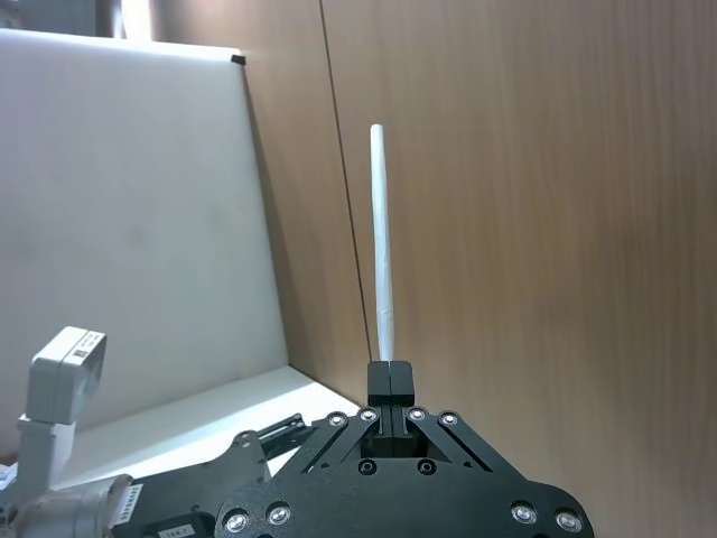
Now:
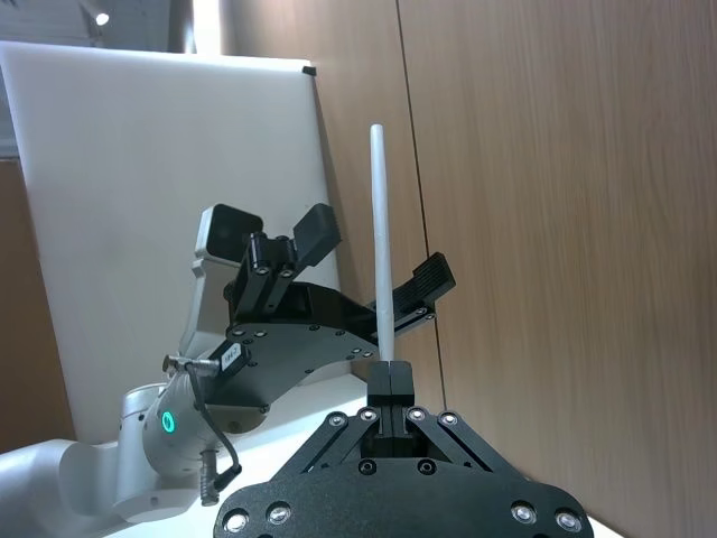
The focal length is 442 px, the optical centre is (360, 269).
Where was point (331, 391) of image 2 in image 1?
[269, 383]
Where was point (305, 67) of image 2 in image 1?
[234, 56]
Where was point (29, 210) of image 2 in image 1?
out of view
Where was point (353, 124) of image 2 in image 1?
[282, 113]
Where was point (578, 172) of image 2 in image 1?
[482, 162]
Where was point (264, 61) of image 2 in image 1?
[194, 48]
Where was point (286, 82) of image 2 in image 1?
[216, 70]
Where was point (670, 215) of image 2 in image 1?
[558, 202]
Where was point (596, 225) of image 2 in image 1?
[499, 213]
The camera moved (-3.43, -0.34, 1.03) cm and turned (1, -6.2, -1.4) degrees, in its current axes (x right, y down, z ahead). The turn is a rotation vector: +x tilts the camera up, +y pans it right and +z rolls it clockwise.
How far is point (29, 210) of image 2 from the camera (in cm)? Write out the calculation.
In image 1: out of view, so can't triangulate
Estimated depth: about 72.7 cm
